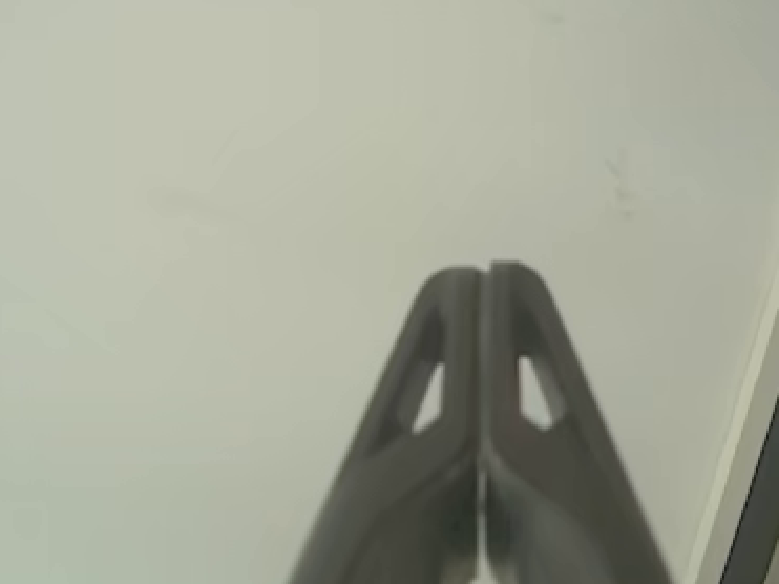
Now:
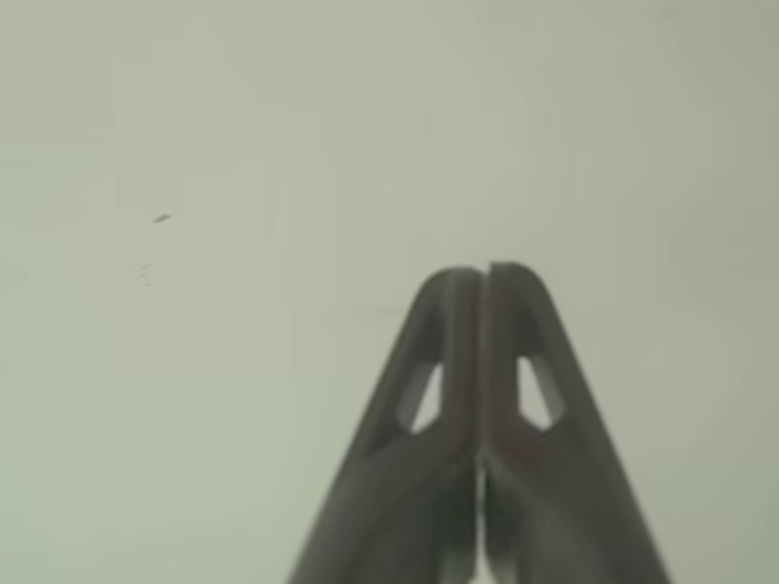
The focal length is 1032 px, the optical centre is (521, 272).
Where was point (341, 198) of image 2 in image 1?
[177, 76]
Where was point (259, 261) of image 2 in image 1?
[70, 110]
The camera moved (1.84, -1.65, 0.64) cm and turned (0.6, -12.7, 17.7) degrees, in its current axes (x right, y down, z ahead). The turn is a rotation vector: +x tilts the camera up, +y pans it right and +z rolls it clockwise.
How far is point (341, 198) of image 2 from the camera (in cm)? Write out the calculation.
In image 1: (177, 76)
Lens distortion: small
Corrected for the turn = (177, 76) rotated by (-0.6, 12.7, -17.7) degrees = (376, 171)
Parallax in x = 376 − 341 = 35 px
Pixels from centre = 376 − 521 = -145 px
Depth = (focal length × move right − pixels from centre × move ahead) ÷ parallax = (1032 × 1.84 − (-145) × 0.64) ÷ 35 = (1898.88 − (-92.8)) ÷ 35 = 1991.68 ÷ 35 = 56.9 cm
